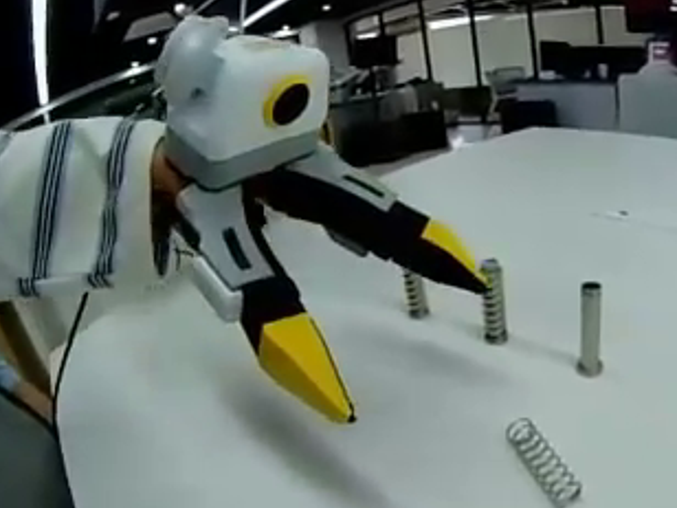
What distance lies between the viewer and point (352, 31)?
616.9 cm

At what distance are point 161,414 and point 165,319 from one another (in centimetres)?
19.1

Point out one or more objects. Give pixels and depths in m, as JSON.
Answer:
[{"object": "bare metal pin", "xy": [592, 326], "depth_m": 0.232}, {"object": "loose spring", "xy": [544, 462], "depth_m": 0.188}]

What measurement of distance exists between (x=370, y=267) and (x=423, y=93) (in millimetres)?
5359

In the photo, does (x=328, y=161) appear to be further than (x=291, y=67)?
Yes

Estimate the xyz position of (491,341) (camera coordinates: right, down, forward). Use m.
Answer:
(0.104, 0.059, 0.302)

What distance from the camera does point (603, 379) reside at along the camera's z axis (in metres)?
0.235

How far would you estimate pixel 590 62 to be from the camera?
4.403 meters

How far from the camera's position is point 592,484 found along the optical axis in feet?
0.560

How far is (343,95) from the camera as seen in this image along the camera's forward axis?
5.411 metres

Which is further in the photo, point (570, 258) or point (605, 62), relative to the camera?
point (605, 62)

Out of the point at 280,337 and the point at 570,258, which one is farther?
the point at 570,258

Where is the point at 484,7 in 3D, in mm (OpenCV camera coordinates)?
(1642, -3339, 5336)

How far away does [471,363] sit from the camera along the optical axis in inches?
11.24

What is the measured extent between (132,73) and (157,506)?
6.806 meters

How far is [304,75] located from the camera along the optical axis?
212mm

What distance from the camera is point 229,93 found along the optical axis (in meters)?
0.199

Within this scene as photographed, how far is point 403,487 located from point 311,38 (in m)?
6.820
